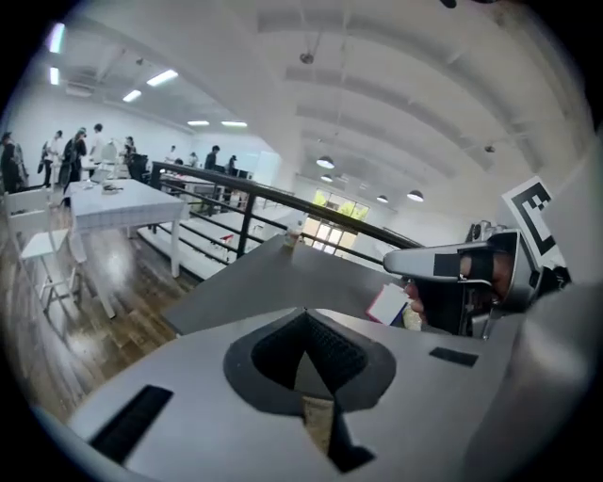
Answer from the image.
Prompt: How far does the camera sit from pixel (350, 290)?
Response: about 579 millimeters

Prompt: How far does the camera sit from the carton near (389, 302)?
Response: about 401 millimeters

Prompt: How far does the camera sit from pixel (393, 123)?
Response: about 2766 millimeters

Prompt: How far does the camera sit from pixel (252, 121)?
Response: about 2495 millimeters

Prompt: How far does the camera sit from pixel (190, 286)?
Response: about 1085 millimeters

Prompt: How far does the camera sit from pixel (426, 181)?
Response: about 4262 millimeters

